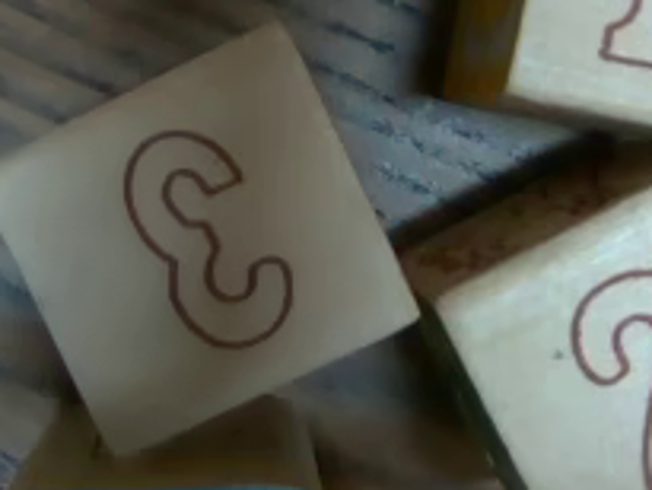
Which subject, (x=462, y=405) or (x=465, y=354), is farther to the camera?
(x=462, y=405)

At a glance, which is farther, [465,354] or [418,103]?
[418,103]

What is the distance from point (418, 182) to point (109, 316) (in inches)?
1.79

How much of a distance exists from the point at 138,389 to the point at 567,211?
1.69 inches

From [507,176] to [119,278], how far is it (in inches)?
2.05

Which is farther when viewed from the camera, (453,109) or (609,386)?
(453,109)

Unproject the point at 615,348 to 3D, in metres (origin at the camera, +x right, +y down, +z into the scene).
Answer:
(0.024, 0.009, 0.093)

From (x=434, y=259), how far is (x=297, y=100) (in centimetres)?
2.6

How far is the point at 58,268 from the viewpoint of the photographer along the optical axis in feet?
0.29

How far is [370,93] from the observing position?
12.0cm

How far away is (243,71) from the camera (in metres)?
0.09

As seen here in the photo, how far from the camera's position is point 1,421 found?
12.0cm

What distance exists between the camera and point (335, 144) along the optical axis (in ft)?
0.29

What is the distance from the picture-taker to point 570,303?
9.3 centimetres

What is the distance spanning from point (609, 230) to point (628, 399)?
0.048 feet

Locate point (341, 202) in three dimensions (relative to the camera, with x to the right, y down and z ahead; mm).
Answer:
(1, -4, 91)

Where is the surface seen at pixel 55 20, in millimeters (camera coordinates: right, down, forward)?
(-31, -26, 115)

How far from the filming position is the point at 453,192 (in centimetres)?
12.2

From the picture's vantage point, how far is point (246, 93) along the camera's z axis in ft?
0.29

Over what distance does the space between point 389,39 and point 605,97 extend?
3.4 cm

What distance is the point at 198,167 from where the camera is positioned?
3.51 inches
